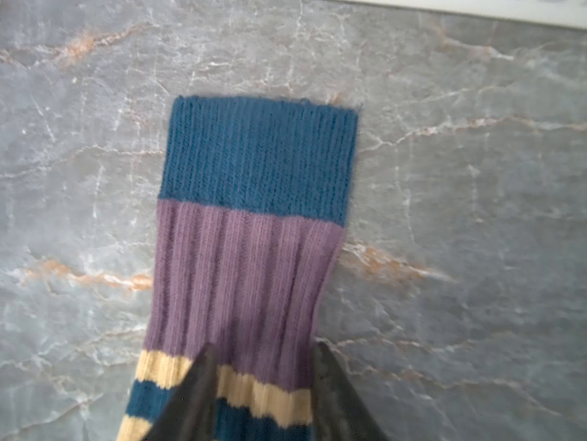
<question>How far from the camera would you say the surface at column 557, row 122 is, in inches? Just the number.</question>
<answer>4.0</answer>
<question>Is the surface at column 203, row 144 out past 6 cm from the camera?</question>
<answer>yes</answer>
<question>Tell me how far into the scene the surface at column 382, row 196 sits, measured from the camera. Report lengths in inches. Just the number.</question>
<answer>4.1</answer>
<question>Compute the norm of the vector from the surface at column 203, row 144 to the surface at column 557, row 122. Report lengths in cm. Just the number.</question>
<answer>12.6</answer>
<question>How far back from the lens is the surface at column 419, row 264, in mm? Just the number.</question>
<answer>101</answer>
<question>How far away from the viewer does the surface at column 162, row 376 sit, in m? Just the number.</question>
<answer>0.099</answer>
